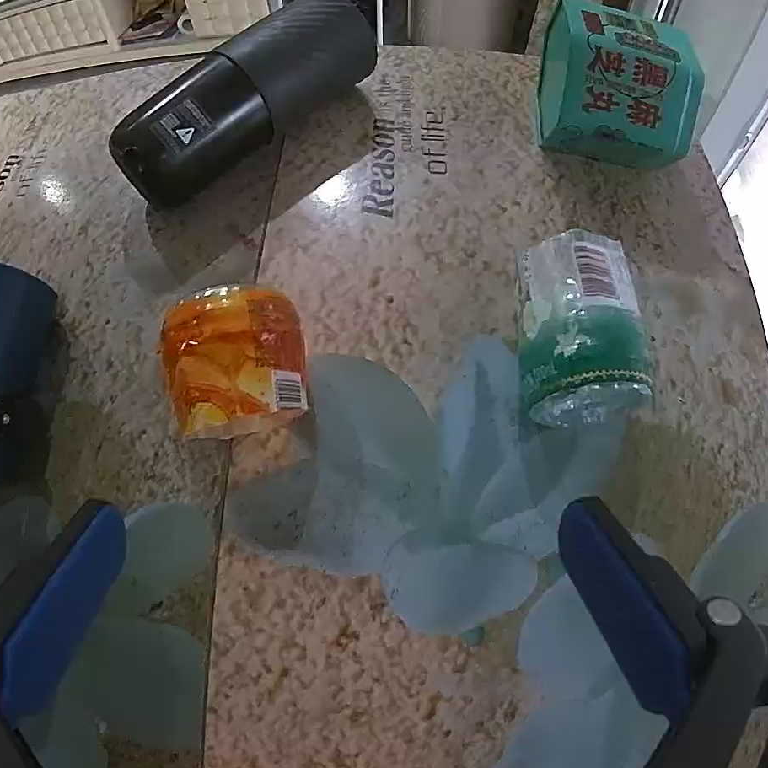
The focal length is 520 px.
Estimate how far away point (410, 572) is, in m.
0.222
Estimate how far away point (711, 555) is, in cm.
20.8
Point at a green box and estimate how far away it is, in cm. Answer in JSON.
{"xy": [618, 84], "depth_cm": 23.6}
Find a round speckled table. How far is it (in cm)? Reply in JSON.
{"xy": [424, 249], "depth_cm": 28.8}
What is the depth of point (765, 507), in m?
0.213
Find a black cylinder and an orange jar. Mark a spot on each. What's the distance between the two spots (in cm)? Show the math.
Black cylinder: pixel (238, 102), depth ≈ 27.0 cm
Orange jar: pixel (234, 358), depth ≈ 20.5 cm
Offset in the image plane ≈ 14.8 cm
Depth offset = 27.0 - 20.5 = 6.5 cm
Distance = √(offset in the image plane² + depth offset²) = √(14.8² + 6.5²) = 16.2 cm
